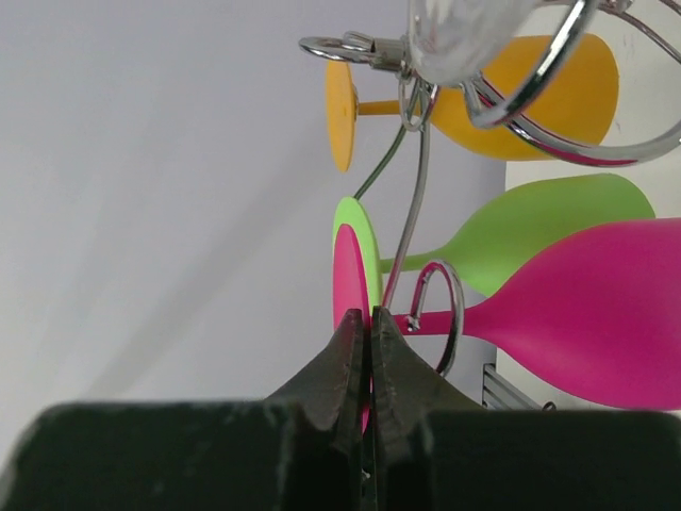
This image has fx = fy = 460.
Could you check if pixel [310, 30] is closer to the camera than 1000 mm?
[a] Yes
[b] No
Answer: a
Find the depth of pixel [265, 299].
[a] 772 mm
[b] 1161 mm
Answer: a
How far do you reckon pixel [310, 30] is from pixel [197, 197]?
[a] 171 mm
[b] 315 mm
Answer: b
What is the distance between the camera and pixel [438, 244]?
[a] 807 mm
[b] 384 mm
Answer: a
